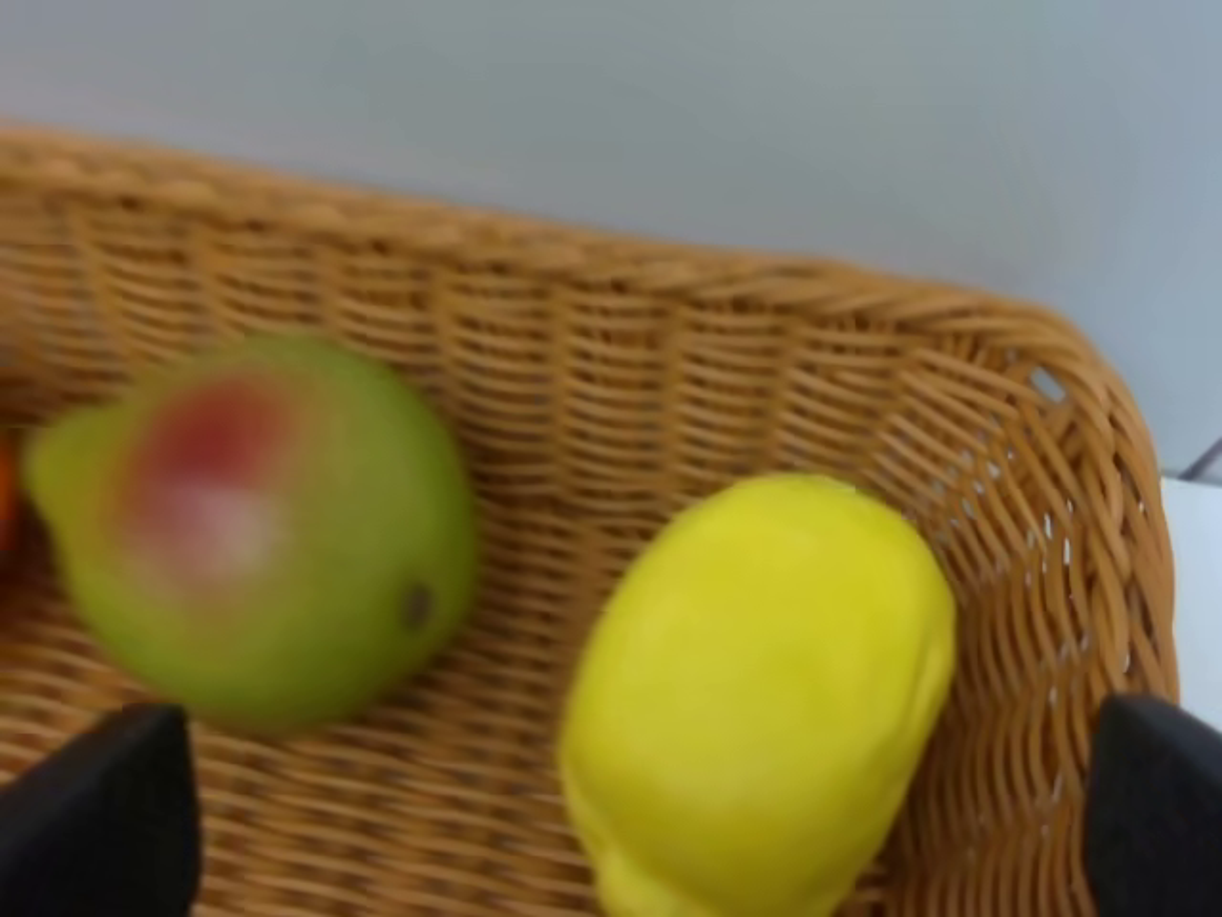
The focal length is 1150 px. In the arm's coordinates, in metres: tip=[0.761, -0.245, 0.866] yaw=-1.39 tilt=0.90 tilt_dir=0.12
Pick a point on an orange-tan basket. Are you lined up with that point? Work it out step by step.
Orange-tan basket: at (613, 377)
Spot straight below the gripper: (606, 888)
Offset right in the picture ≈ 0.003 m
Offset up in the picture ≈ 0.099 m
Picture right, in the arm's axes = (cos(yaw), sin(yaw)) = (cos(-1.39), sin(-1.39)) = (0.180, -0.984)
Picture up, in the arm's axes = (-sin(yaw), cos(yaw)) = (0.984, 0.180)
Move = offset right × picture right + offset up × picture up = 0.003 × (0.180, -0.984) + 0.099 × (0.984, 0.180) = (0.098, 0.015) m
New position = tip + move = (0.761, -0.245) + (0.098, 0.015) = (0.859, -0.230) m
Distance to move = √(0.098² + 0.015²) = 0.099 m
Lined up (within 0.02 m)? 0.099 ≥ 0.02, so no
